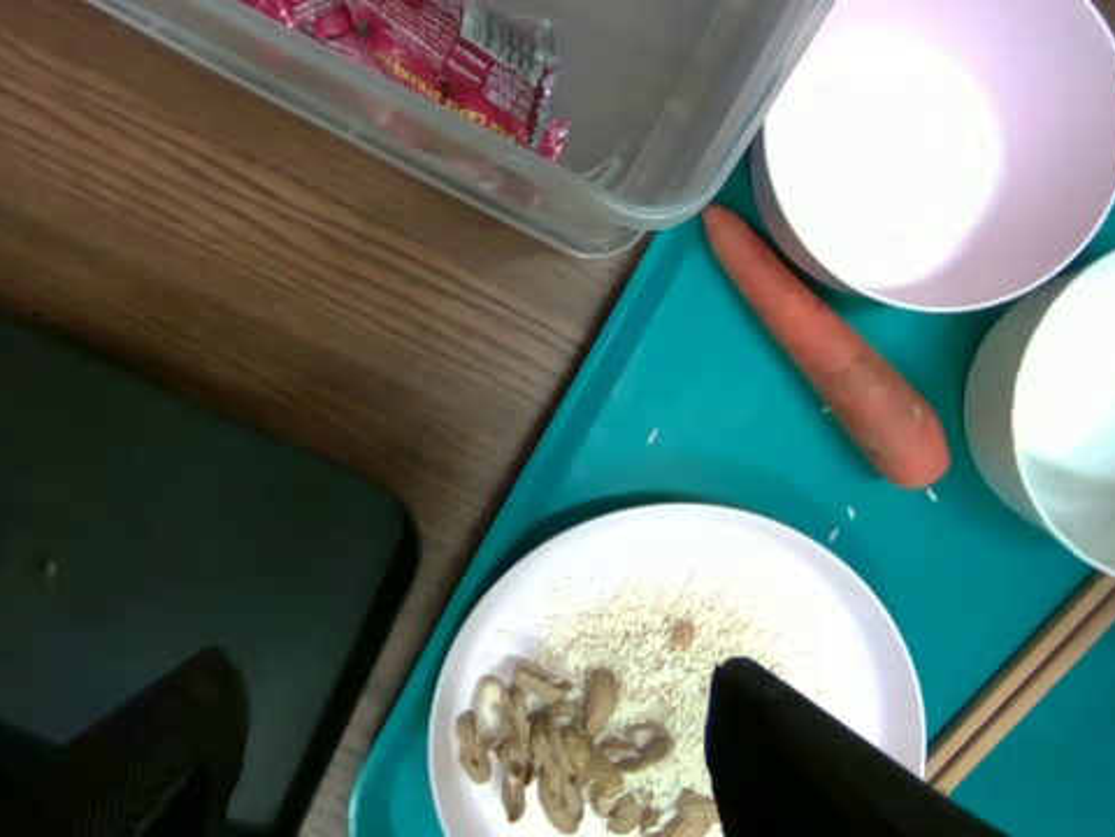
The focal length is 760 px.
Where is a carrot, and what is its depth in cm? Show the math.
Pixel: (888, 417)
Endpoints: (721, 210), (938, 480)
Size in pixels = √((938 − 721)² + (480 − 210)²) = 346 px
Physical size ≈ 12.5 cm
Distance = focal length × physical size / size in pixels = 760 × 12.5 / 346 = 27.5 cm
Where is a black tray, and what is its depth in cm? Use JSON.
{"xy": [22, 531], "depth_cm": 29.2}
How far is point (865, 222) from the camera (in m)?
0.284
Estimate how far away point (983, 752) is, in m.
0.295
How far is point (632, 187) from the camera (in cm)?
28.5
